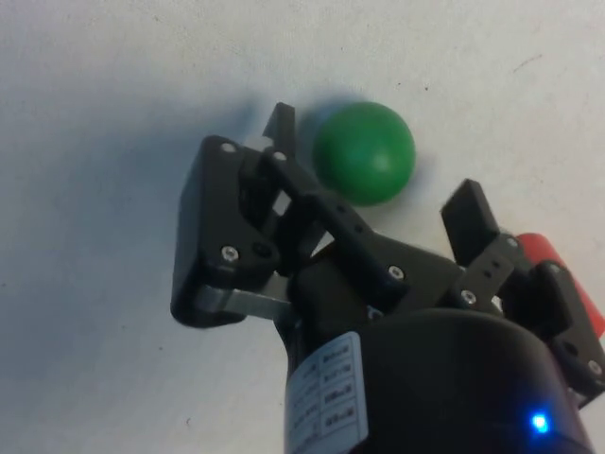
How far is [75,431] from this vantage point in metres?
0.370

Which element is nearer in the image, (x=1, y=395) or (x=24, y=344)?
(x=24, y=344)

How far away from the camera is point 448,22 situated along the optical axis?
236 mm

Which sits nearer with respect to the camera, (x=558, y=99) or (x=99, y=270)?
(x=558, y=99)

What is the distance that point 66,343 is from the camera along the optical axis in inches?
12.75

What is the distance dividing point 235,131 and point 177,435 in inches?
8.91

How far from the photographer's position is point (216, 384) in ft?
1.176

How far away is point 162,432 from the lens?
1.249 feet

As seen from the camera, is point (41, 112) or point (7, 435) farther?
point (7, 435)

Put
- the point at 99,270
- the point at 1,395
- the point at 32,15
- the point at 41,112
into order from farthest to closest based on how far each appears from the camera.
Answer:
1. the point at 1,395
2. the point at 99,270
3. the point at 41,112
4. the point at 32,15

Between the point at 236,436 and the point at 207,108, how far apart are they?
239 mm

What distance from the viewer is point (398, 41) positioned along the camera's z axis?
9.40 inches

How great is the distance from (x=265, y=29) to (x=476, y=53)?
9.0cm

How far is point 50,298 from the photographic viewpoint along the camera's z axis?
30.3 cm

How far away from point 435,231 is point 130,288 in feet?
0.536

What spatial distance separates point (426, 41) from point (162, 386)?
0.248 metres

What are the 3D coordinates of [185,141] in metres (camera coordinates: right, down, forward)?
(-0.053, -0.043, 0.257)

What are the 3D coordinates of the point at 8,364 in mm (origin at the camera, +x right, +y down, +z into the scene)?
(-167, 72, 329)

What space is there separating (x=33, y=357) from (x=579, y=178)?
1.016ft

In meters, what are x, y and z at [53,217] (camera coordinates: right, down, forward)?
(-0.118, -0.010, 0.273)

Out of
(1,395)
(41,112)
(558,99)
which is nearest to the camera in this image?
(41,112)

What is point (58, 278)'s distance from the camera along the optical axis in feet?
0.971

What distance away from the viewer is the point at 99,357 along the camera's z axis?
33.3cm
